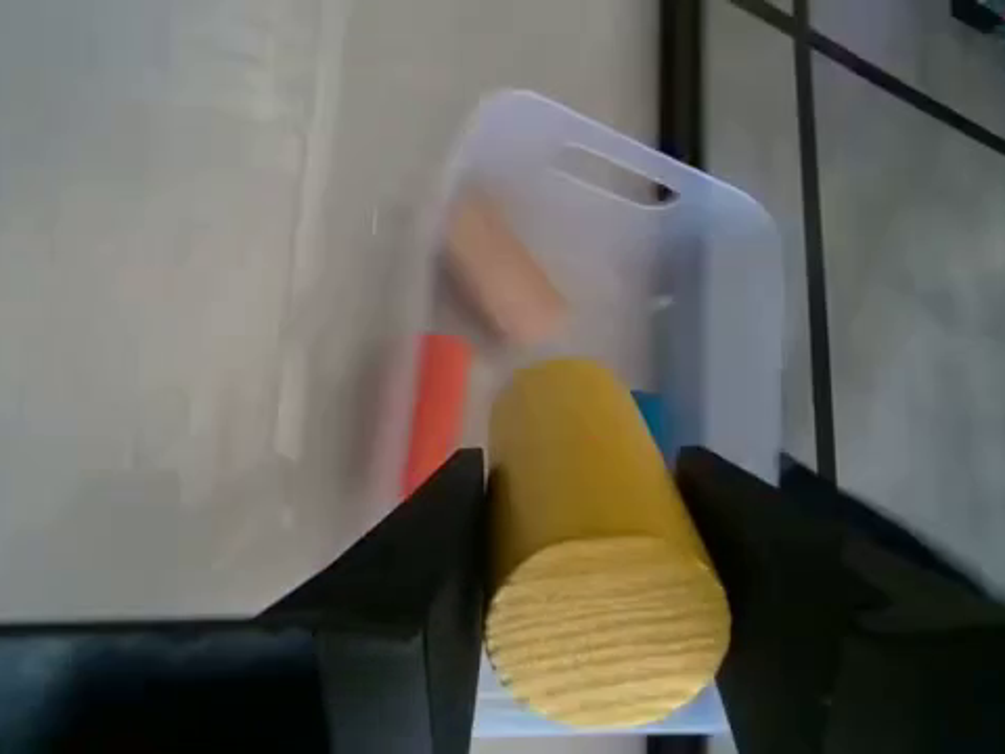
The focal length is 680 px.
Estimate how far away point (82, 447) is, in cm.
22.4
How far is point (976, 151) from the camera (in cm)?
231.4
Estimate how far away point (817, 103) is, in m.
1.900
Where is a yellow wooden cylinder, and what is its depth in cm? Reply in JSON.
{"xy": [608, 618], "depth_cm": 7.8}
